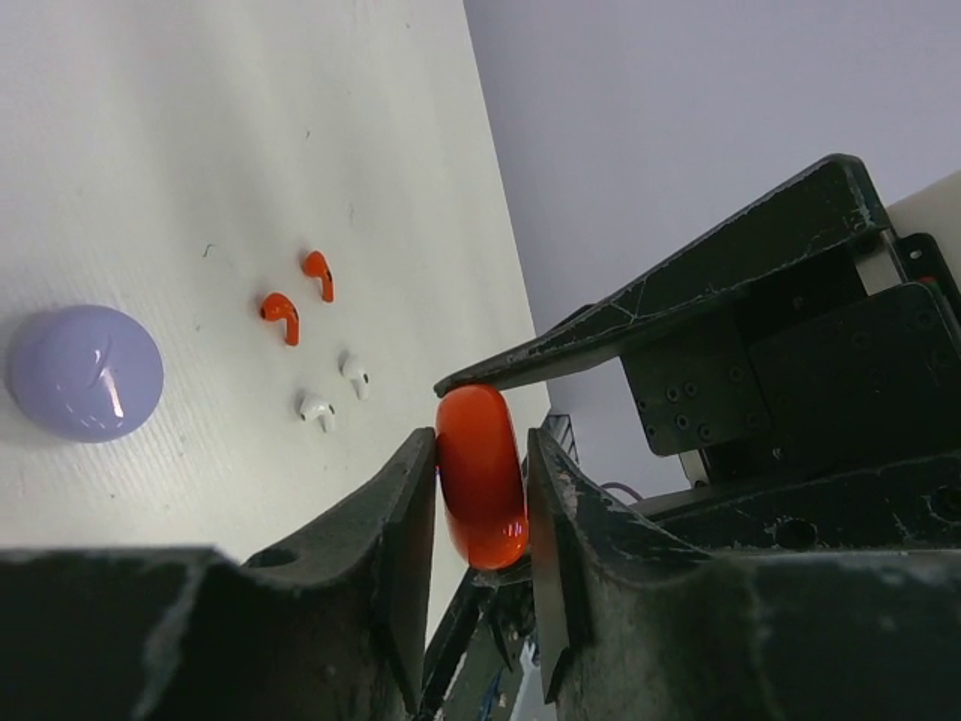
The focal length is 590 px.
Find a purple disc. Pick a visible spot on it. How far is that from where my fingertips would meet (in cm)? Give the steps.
Where the fingertips would meet: pixel (480, 435), depth: about 14.9 cm
Purple disc: pixel (84, 371), depth: about 19.6 cm
Ahead = object depth - fingertip depth = 19.6 - 14.9 = 4.7 cm
Right of the fingertips: about -13.5 cm
Down from the fingertips: about -1.5 cm
Distance = sqrt(ahead^2 + right^2 + down^2) = sqrt(4.7^2 + (-13.5)^2 + (-1.5)^2) = 14.4 cm
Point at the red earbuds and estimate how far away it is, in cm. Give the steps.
Location: (280, 316)
Edge pixels: (265, 297), (300, 334)
Apparent size = sqrt((300 - 265)^2 + (334 - 297)^2) = 51 px
True size: about 2.8 cm
Depth = focal length * true size / apparent size = 590 * 2.8 / 51 = 32.4 cm
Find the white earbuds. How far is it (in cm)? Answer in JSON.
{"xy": [316, 406], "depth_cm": 32.6}
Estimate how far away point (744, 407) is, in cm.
17.6
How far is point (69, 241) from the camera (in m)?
0.216
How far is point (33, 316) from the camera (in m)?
0.201
